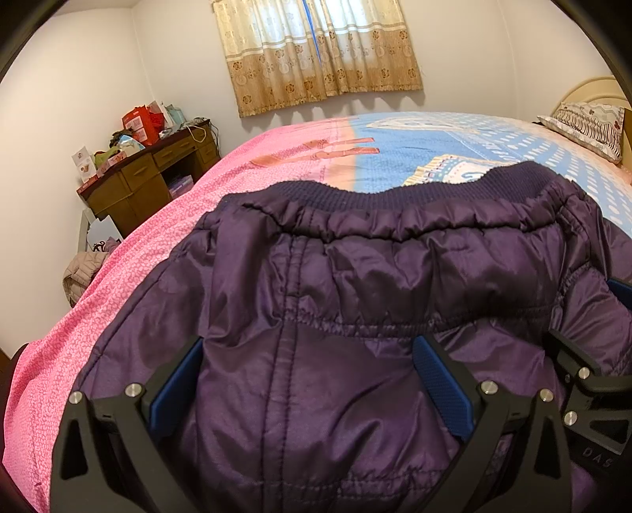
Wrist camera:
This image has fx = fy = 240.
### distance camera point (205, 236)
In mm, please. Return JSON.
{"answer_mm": 157}

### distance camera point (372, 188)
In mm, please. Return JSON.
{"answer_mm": 293}

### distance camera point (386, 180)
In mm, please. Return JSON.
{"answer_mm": 306}

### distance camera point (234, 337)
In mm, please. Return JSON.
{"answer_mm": 103}

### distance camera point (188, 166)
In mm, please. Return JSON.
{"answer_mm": 1613}

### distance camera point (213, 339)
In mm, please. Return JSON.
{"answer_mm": 100}

